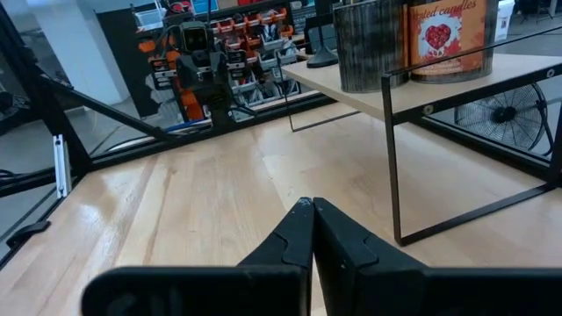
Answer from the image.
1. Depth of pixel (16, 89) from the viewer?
61.6 cm.
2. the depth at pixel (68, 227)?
48.6 cm.
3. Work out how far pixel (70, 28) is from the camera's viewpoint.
411.7 cm.
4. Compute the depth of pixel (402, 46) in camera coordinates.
29.0 cm.
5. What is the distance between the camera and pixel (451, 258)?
27.1 cm.
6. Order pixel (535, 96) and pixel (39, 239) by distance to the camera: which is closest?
Pixel (39, 239).
